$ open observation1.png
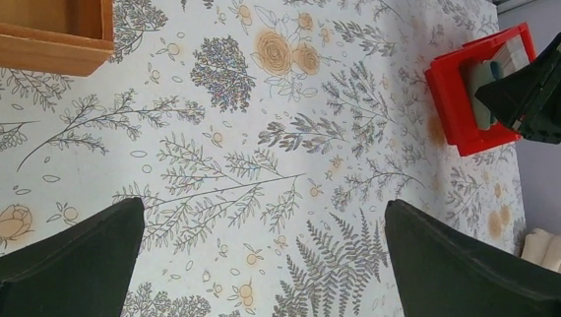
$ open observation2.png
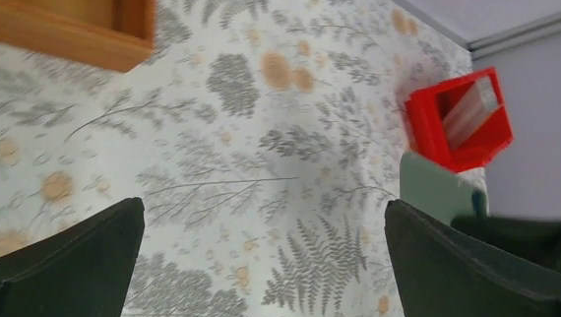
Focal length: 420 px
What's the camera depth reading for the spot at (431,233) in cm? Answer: Roughly 11.1 cm.
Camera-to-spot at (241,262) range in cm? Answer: The camera is 36.3 cm from the spot at (241,262).
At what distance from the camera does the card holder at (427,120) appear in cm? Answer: The depth is 56.4 cm.
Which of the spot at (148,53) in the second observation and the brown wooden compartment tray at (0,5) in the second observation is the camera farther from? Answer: The farther one is the spot at (148,53) in the second observation.
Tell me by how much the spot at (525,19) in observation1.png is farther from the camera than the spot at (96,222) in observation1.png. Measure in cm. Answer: Depth difference is 62.3 cm.
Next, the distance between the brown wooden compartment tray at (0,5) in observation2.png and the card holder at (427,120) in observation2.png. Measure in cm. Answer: Straight line: 48.8 cm.
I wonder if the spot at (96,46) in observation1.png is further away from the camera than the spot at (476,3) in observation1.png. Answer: no
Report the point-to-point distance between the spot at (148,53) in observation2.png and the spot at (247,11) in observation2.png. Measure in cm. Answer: 16.4 cm
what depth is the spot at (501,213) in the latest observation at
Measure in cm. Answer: The depth is 78.4 cm.
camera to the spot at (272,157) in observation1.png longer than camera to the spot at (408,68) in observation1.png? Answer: no
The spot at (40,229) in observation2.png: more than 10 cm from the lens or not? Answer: yes
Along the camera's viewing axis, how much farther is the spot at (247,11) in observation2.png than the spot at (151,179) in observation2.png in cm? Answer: The spot at (247,11) in observation2.png is 10.0 cm farther back.
